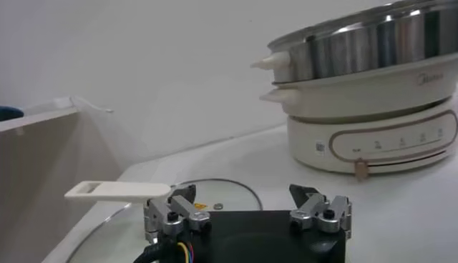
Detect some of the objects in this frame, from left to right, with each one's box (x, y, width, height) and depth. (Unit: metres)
white electric cooker: [252, 0, 206, 177]; 0.303 m
stainless steel steamer pot: [252, 0, 206, 122]; 0.284 m

